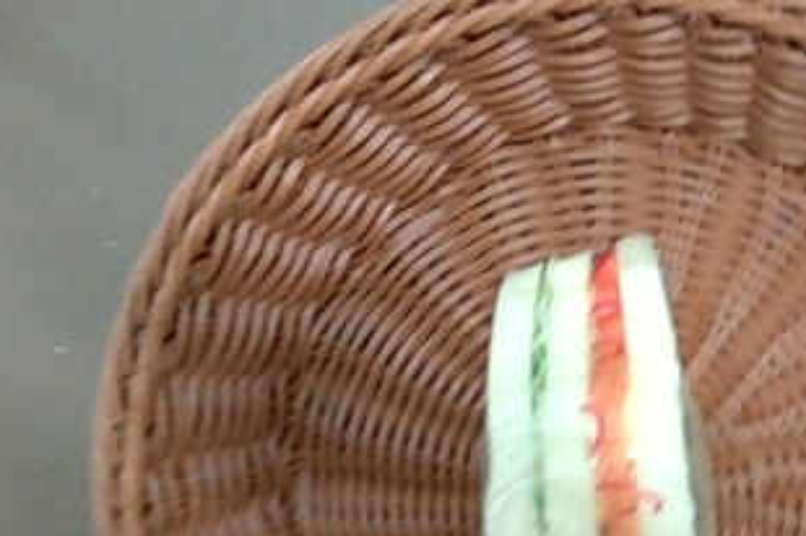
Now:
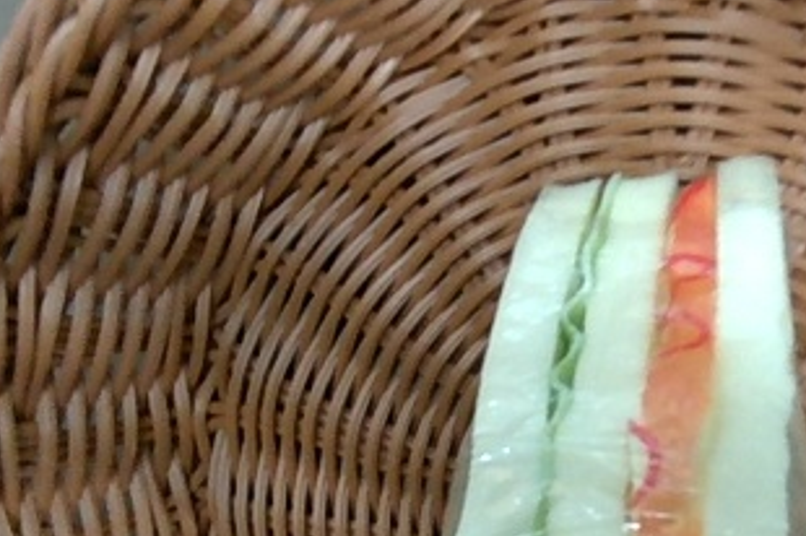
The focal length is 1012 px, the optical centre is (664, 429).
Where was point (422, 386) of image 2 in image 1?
[439, 418]
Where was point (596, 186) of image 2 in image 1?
[540, 267]
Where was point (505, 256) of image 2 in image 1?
[487, 319]
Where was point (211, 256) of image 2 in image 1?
[285, 349]
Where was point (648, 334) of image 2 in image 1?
[586, 352]
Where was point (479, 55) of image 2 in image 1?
[450, 192]
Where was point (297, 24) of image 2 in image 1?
[333, 191]
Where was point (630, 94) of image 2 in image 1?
[553, 204]
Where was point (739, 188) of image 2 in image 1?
[631, 255]
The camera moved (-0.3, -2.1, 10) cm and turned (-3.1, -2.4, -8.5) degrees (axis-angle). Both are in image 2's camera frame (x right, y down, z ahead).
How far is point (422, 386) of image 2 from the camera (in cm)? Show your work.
In image 1: (439, 418)
Lens distortion: small
Corrected for the turn = (439, 418) rotated by (3.1, 2.4, 8.5) degrees = (490, 334)
Shift in x = 490 - 422 = 68 px
Pixels from centre = 490 - 664 = -174 px
Depth = (focal length * move right - pixels from centre * move ahead) / shift = (1012 * (-0.3) - (-174) * 10) / 68 = (-303.6 - (-1740)) / 68 = 1436.4 / 68 = 21.1 cm
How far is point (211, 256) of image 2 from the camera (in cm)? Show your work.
In image 1: (285, 349)
Lens distortion: small
Corrected for the turn = (285, 349) rotated by (3.1, 2.4, 8.5) degrees = (350, 244)
Shift in x = 350 - 211 = 139 px
Pixels from centre = 350 - 664 = -314 px
Depth = (focal length * move right - pixels from centre * move ahead) / shift = (1012 * (-0.3) - (-314) * 10) / 139 = (-303.6 - (-3140)) / 139 = 2836.4 / 139 = 20.4 cm
